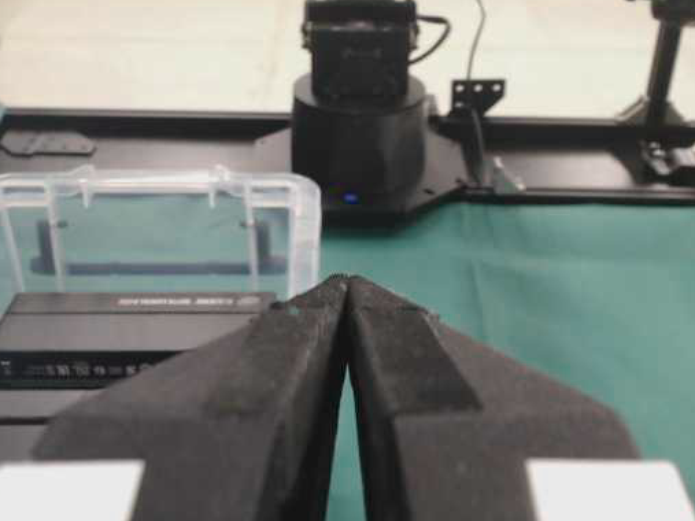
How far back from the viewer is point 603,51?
3652 mm

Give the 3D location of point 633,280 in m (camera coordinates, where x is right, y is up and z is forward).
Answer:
(0.241, -0.017, 0.738)

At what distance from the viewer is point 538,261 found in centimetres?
75.9

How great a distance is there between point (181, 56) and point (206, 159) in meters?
2.67

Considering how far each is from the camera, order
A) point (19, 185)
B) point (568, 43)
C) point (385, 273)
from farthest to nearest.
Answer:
1. point (568, 43)
2. point (385, 273)
3. point (19, 185)

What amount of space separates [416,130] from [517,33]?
3200mm

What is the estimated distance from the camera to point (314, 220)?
47.4 cm

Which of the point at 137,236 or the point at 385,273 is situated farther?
the point at 385,273

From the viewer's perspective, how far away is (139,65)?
11.032ft

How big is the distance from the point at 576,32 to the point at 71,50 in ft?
7.09

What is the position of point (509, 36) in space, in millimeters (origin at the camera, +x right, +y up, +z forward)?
(701, 971, 3791)

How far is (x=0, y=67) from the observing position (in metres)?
3.31

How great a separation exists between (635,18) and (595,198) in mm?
3551

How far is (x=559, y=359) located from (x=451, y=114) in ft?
2.86

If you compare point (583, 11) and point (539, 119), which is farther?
point (583, 11)

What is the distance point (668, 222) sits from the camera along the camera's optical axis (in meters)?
0.82

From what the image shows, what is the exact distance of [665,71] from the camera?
0.93 metres

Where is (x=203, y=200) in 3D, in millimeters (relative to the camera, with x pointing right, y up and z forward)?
(-86, 36, 522)

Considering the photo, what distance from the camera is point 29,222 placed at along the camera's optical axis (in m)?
0.51

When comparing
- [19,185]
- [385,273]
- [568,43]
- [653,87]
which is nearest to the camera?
[19,185]

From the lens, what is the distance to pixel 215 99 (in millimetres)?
3097

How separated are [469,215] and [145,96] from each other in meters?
2.49
